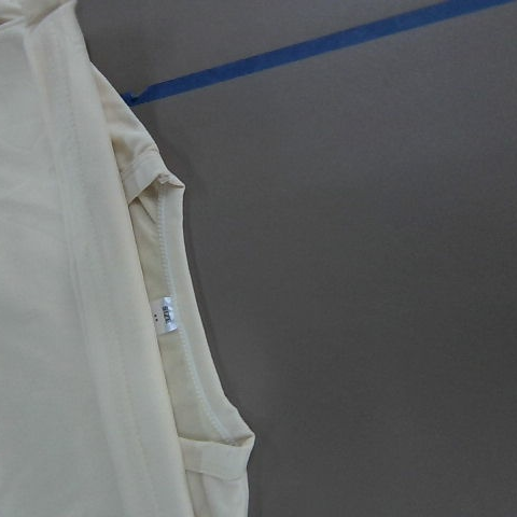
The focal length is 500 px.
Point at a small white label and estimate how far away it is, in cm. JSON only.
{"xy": [162, 307], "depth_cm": 29.4}
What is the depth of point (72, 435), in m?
0.299
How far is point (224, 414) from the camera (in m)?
0.281
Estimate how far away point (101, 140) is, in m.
0.298
